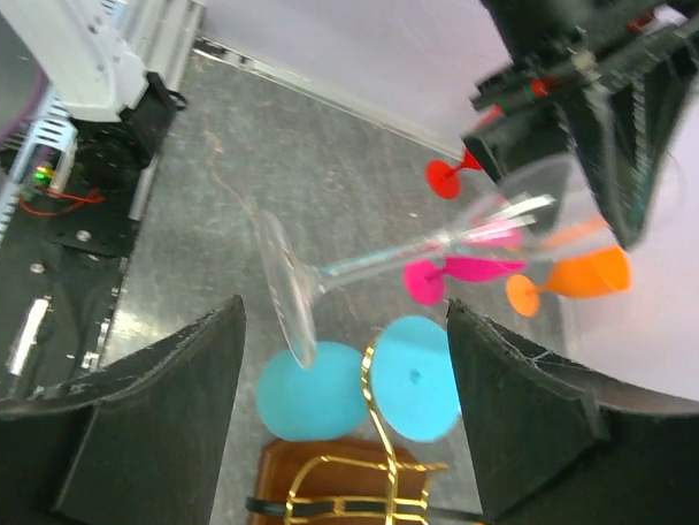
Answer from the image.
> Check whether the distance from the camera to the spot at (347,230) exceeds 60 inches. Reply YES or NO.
NO.
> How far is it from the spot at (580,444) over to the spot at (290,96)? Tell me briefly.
roughly 27.1 inches
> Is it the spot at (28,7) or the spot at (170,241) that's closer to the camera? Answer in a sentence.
It's the spot at (28,7).
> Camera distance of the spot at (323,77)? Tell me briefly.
Maybe 29.8 inches.
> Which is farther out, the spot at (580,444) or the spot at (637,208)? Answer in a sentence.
The farther one is the spot at (637,208).
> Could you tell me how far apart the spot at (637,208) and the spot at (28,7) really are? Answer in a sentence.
I'd say 15.7 inches.
